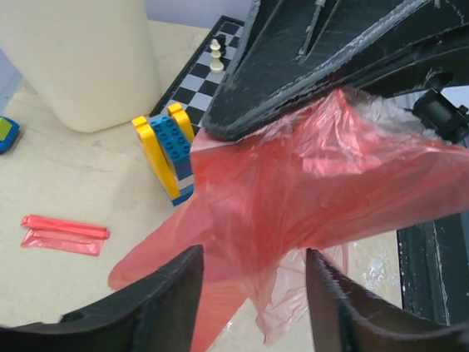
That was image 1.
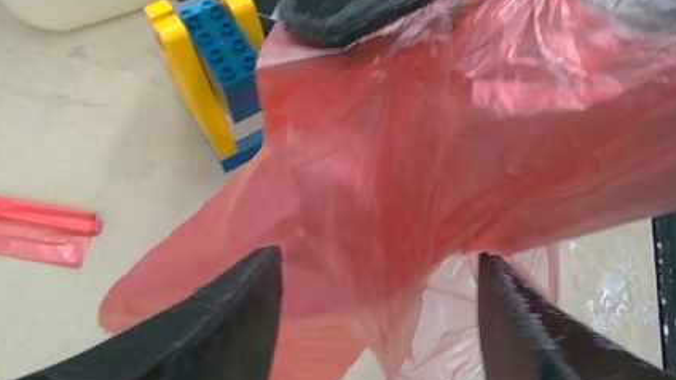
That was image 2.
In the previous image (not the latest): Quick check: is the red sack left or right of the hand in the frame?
Right

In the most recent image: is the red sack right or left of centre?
Right

